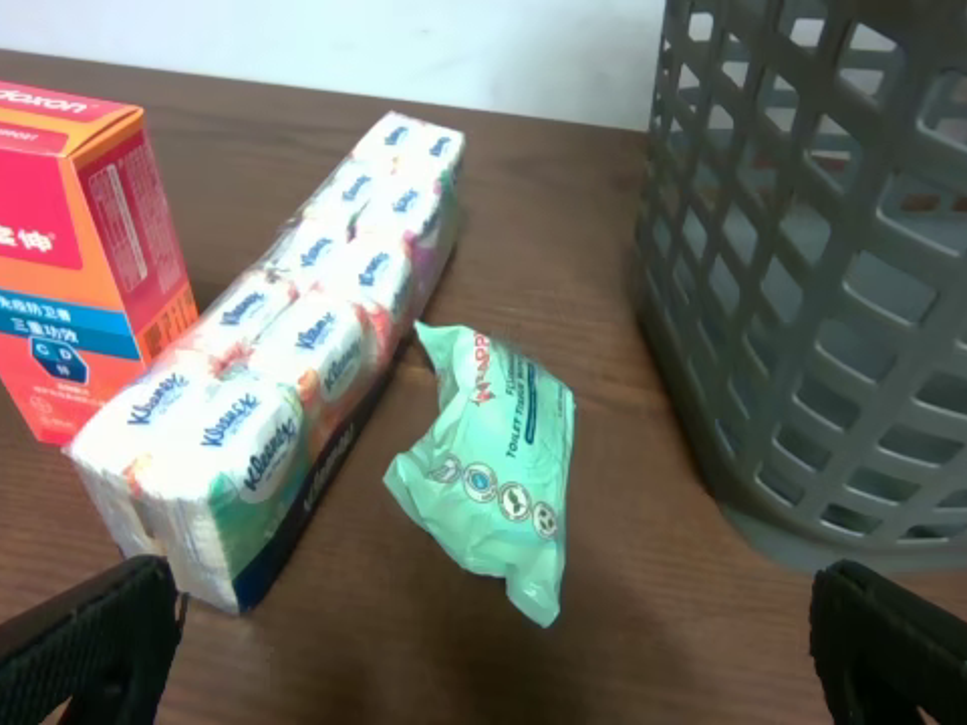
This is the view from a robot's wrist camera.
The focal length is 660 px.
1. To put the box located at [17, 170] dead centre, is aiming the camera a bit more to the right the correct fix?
No.
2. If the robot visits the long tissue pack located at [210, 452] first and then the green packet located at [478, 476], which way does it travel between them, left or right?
Right.
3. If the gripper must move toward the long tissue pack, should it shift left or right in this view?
Left.
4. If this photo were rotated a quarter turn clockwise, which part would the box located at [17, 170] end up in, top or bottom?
Top.
